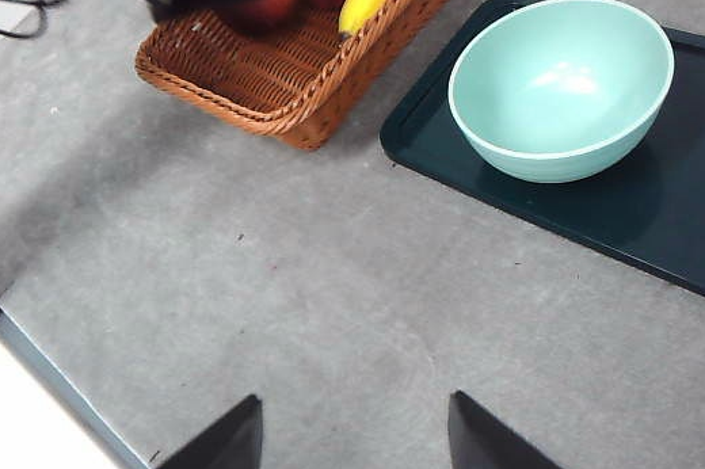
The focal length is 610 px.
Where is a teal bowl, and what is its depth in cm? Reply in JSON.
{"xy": [560, 86], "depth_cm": 39.8}
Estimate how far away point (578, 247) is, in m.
0.355
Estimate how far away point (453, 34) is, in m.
0.476
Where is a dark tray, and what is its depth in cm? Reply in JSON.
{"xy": [683, 210], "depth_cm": 34.0}
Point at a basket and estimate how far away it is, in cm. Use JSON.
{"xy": [289, 84], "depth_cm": 49.7}
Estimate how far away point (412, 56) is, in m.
0.478
